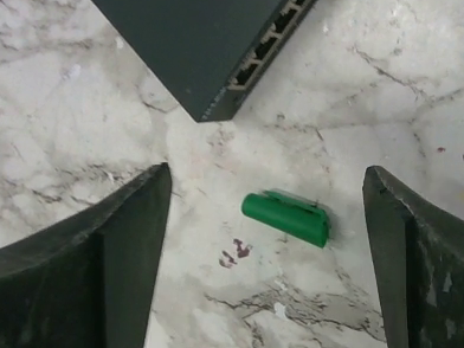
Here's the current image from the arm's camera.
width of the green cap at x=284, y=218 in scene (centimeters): 1.7
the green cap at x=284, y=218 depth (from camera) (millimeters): 201
